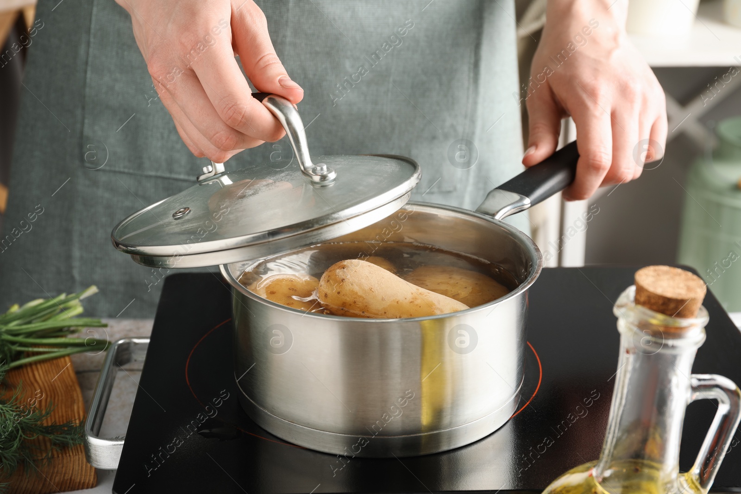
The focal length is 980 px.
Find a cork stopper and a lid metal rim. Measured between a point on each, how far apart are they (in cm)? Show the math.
Cork stopper: pixel (669, 290), depth ≈ 38.9 cm
Lid metal rim: pixel (265, 234), depth ≈ 49.7 cm
Offset in the image plane ≈ 17.4 cm
Depth offset = 49.7 - 38.9 = 10.8 cm
Distance = √(offset in the image plane² + depth offset²) = √(17.4² + 10.8²) = 20.5 cm
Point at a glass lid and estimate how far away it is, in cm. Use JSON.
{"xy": [266, 206], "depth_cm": 52.8}
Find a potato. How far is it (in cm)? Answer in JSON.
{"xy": [378, 293], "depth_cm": 56.8}
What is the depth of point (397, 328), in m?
0.498
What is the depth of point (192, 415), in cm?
57.4
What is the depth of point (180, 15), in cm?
60.8
